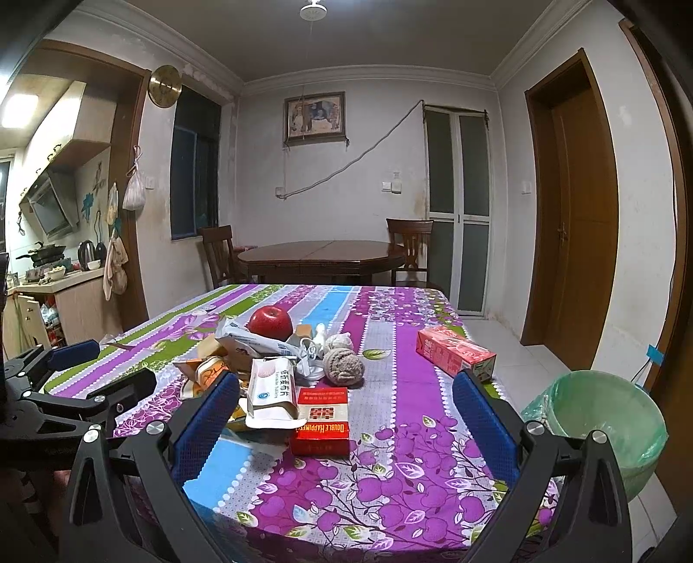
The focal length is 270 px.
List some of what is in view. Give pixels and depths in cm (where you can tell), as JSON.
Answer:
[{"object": "pink carton", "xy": [455, 357], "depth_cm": 33.8}, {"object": "table", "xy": [433, 489], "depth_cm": 17.1}, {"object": "red box", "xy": [322, 422], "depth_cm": 23.8}, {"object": "white box", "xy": [270, 389], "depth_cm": 25.0}, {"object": "green-lined bin", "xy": [606, 424]}, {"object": "red apple", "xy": [270, 322], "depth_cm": 42.1}]

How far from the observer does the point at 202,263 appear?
2027 mm

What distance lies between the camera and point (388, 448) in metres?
0.225

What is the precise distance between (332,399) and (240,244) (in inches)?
102.93

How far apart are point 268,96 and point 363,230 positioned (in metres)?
1.775

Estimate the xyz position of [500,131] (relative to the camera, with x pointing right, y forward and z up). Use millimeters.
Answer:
(1538, 1936, 1630)

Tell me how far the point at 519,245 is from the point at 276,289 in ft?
7.023

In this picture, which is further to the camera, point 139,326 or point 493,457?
point 139,326

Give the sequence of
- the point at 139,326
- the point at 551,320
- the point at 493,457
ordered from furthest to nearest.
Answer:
the point at 551,320 → the point at 139,326 → the point at 493,457

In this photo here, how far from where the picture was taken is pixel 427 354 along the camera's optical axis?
396mm

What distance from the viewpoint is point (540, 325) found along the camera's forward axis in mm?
1794

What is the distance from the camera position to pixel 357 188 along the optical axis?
230.1cm

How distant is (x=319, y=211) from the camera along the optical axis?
239.7cm

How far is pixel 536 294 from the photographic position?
1.741 meters

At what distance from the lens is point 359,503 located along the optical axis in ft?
0.542

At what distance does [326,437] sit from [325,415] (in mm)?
32

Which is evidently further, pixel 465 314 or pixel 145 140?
pixel 465 314

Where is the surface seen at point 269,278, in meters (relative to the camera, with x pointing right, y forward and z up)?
(-0.413, 1.390, 0.093)
